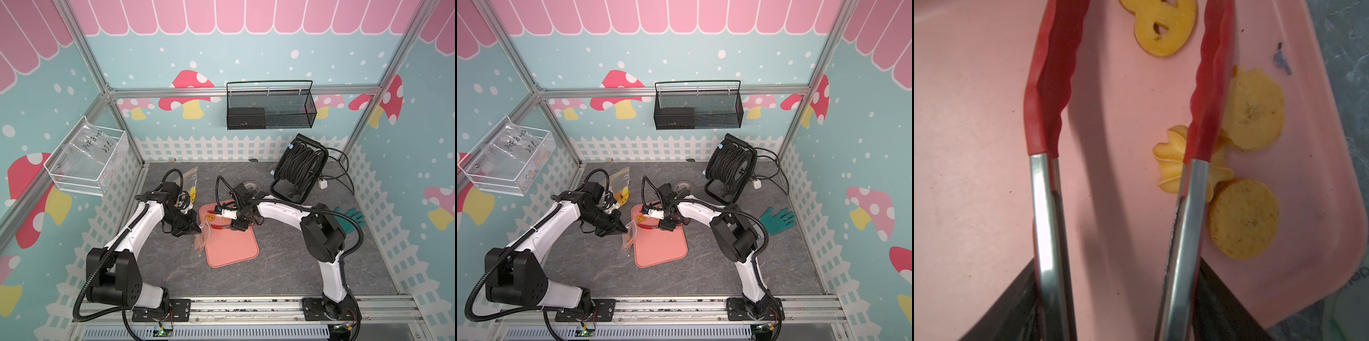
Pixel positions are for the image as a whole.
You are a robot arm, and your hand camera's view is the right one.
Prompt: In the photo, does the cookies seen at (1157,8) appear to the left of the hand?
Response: No.

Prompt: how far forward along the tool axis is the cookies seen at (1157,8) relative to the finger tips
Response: 7.0 centimetres ahead.

